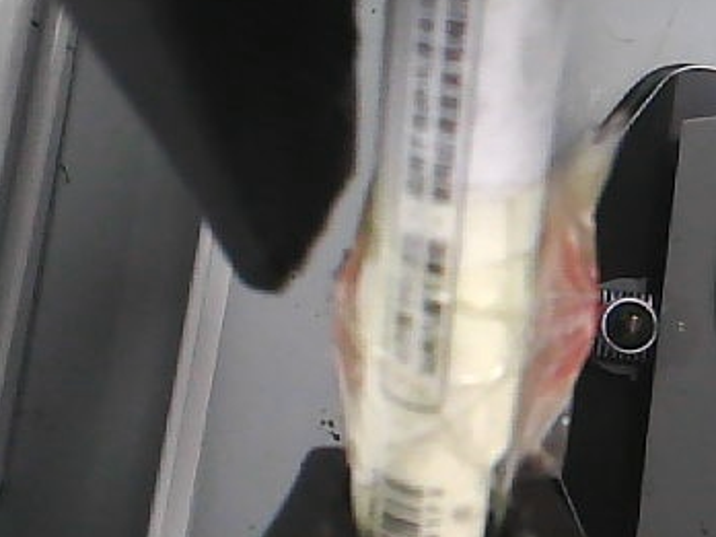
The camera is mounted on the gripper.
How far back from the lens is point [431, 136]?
About 3.1 in.

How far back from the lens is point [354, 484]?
About 4.0 in.

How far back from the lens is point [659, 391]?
About 34.6 in.

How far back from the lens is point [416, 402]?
About 3.6 in.

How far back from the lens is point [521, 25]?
About 3.0 in.

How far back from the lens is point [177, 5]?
About 2.8 in.

